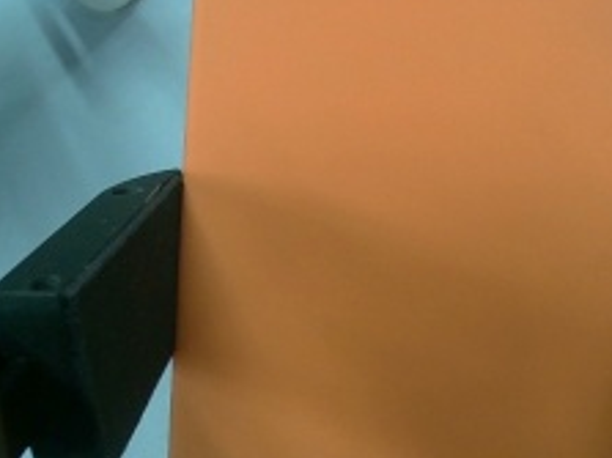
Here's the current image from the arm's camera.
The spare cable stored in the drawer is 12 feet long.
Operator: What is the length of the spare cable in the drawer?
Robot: 12 feet
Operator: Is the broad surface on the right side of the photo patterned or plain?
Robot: It is plain, with no printed pattern or marking, just some soft shading.
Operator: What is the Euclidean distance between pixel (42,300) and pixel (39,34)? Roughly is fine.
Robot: 14 inches
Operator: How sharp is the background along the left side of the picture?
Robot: Blurry and out of focus
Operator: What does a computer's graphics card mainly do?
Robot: It processes and renders the images shown on the screen.
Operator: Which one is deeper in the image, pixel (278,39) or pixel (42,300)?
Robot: pixel (278,39)
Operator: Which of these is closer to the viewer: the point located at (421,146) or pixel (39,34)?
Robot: the point located at (421,146)
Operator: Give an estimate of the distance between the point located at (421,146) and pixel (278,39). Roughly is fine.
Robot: 1 inch
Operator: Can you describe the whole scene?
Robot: A smooth, flat orange surface fills most of the view. At the left, a dark gripper finger reaches in with its tip at the orange surface's edge. Behind it is a blurry, pale bluish background.
